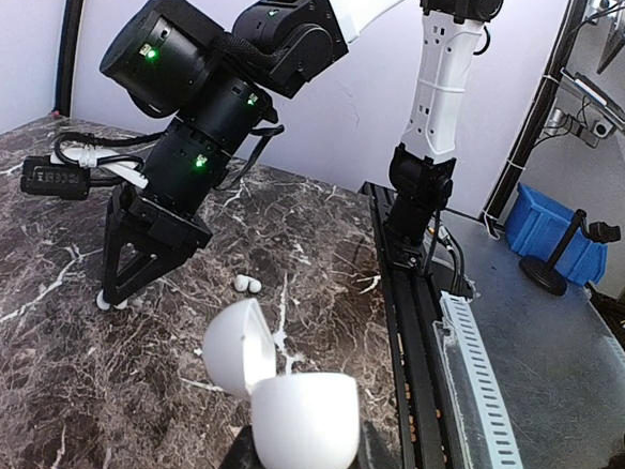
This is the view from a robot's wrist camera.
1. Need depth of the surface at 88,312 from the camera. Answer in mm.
271 millimetres
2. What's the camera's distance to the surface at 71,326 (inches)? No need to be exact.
10 inches
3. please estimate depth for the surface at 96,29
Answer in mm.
629 millimetres
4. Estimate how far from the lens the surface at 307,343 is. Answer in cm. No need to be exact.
33 centimetres
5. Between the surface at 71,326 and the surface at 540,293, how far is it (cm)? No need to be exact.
67 centimetres
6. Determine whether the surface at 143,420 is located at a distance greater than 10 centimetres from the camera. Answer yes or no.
Yes
